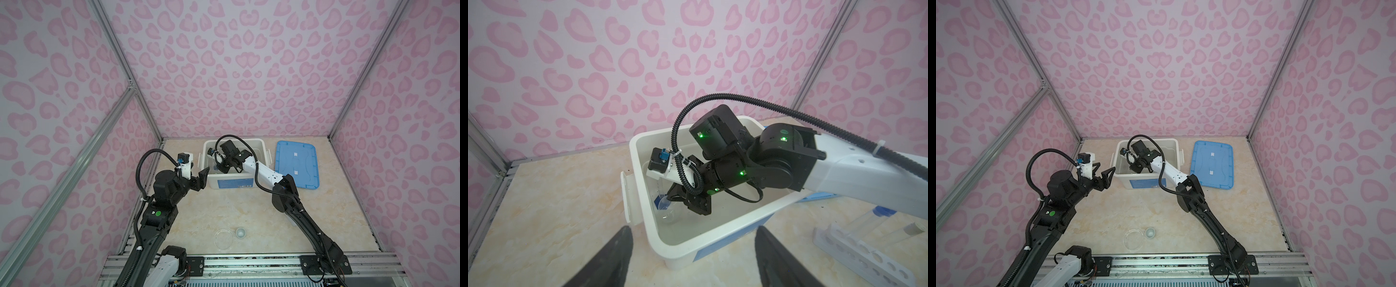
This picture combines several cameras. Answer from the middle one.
[request] How much more forward travel do the fingers need to be level with the blue-capped test tube near (861,221)? Tell me briefly.
[reply] Approx. 0.151 meters.
[request] State the lateral offset of the blue-capped test tube near (861,221) with respect to the gripper tips. Tell me briefly.
[reply] Approximately 0.336 meters right.
